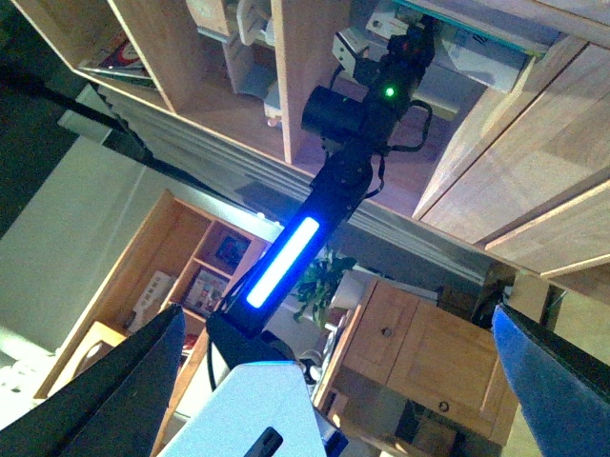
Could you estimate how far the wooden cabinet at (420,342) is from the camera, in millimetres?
1576 mm or so.

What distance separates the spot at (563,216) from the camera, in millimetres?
It's 614 mm away.

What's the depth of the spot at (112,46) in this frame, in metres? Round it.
Approximately 1.00 m.

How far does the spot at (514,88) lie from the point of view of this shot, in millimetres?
Somewhere near 483 mm.

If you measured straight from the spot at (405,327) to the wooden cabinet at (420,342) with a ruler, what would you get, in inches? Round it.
About 3 in.

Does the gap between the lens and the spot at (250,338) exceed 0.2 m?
yes

